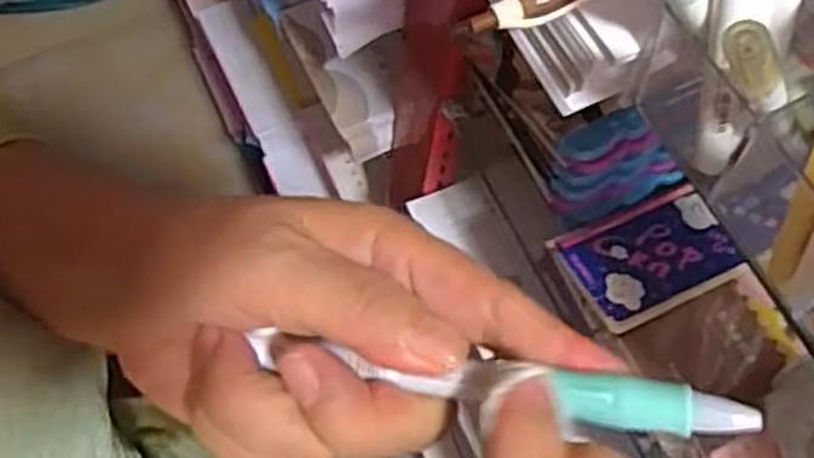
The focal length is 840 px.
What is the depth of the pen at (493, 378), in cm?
21.4
